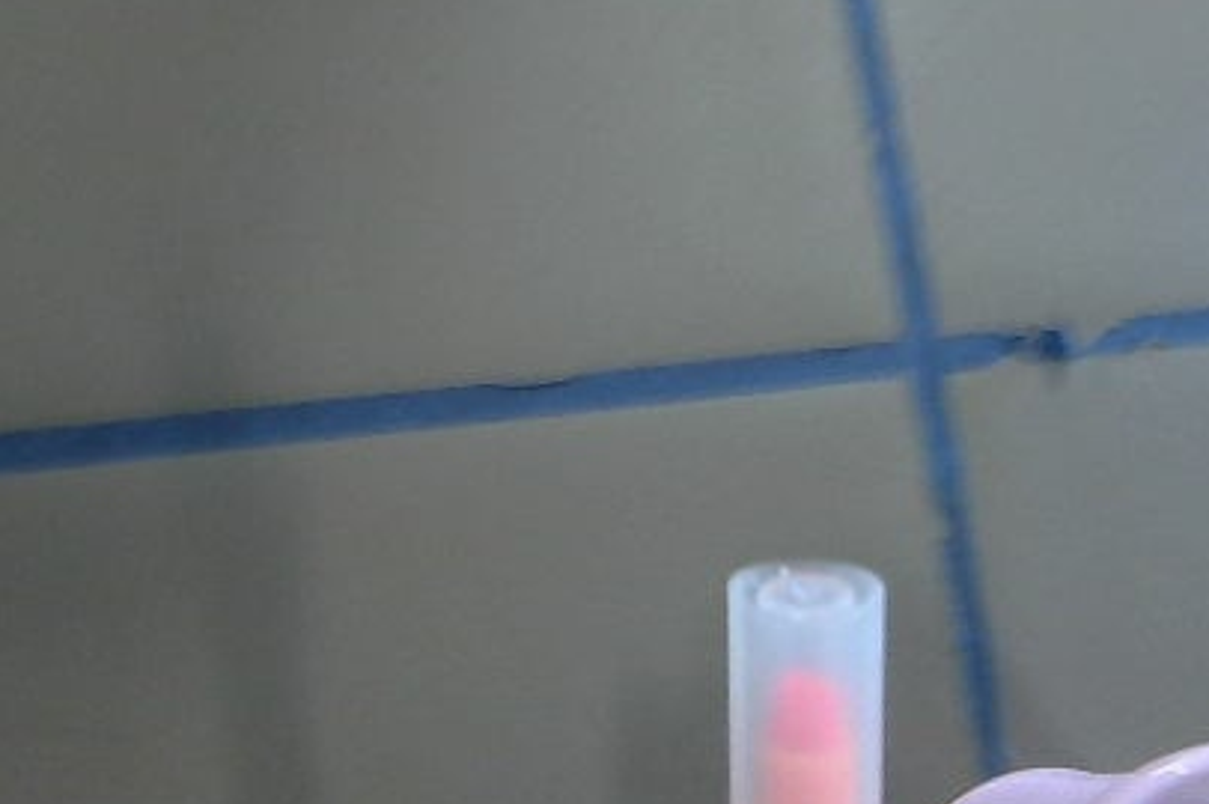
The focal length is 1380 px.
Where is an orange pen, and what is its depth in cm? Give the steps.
Location: (808, 620)
Opposite edges: (734, 774), (879, 774)
Size in the image = 879 - 734 = 145 px
Real size: about 1.5 cm
Distance from the camera = focal length * real size / size in the image = 1380 * 1.5 / 145 = 14.3 cm
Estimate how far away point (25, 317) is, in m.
0.333
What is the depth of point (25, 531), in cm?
31.6
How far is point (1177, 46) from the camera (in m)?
0.407
